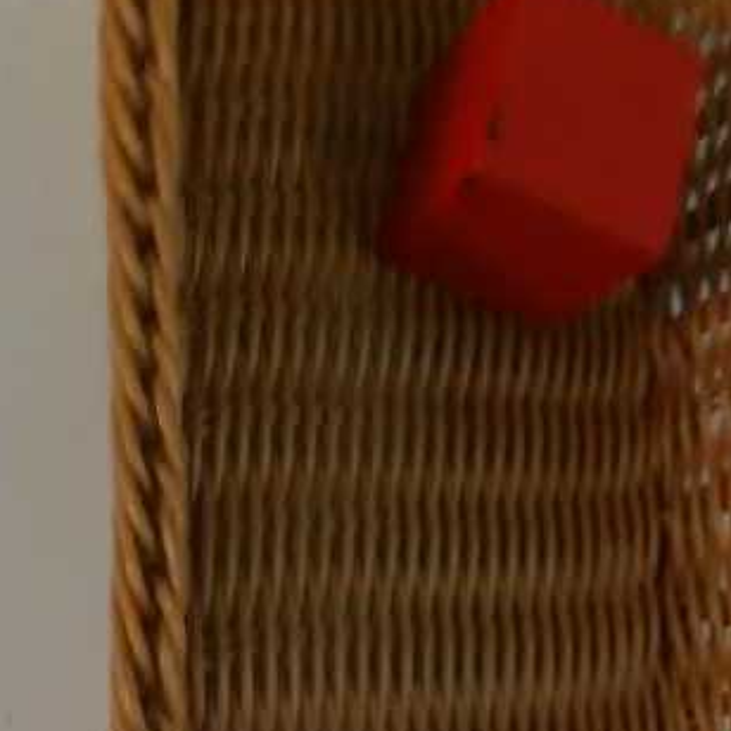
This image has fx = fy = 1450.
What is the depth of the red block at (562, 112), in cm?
31.6
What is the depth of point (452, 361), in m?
0.354
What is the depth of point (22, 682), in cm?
32.2
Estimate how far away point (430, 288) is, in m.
0.351
